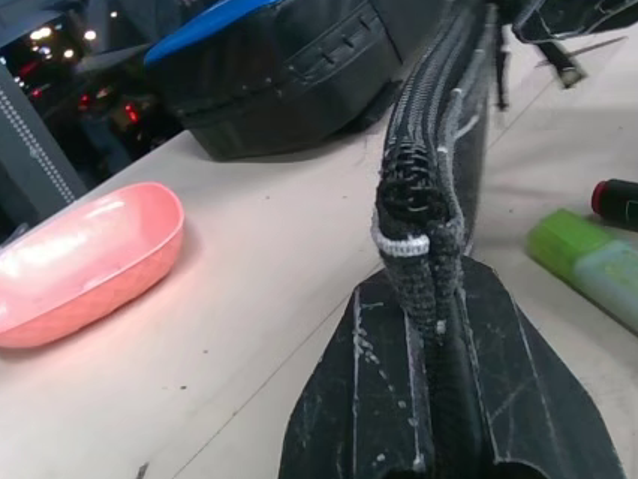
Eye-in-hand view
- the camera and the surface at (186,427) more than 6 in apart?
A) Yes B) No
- A
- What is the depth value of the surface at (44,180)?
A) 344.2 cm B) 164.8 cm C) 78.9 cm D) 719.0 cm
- C
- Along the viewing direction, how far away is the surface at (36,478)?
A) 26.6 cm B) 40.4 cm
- A
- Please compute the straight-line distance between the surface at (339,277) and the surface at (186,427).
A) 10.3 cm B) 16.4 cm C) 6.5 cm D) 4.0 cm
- A
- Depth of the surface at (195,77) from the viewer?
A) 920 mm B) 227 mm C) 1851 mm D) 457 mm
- D
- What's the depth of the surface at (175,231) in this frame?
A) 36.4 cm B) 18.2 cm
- A
